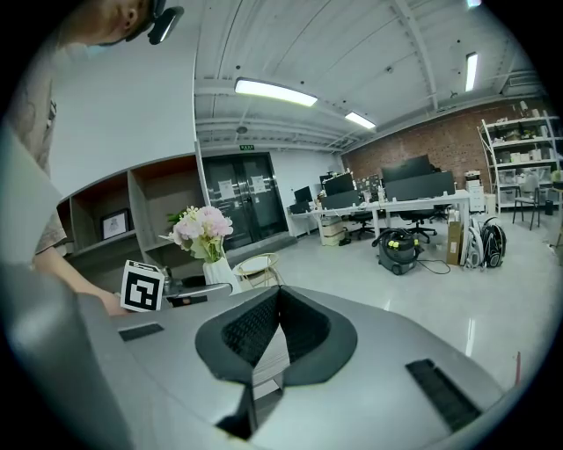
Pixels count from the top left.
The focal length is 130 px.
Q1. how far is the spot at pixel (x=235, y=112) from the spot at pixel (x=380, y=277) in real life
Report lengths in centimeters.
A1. 329 cm

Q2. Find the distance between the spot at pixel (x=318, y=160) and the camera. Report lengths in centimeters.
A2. 410 cm

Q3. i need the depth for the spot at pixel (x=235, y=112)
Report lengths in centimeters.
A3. 190 cm

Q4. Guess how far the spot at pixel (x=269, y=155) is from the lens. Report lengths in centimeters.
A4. 341 cm

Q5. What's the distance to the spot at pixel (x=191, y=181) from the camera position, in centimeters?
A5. 49 cm

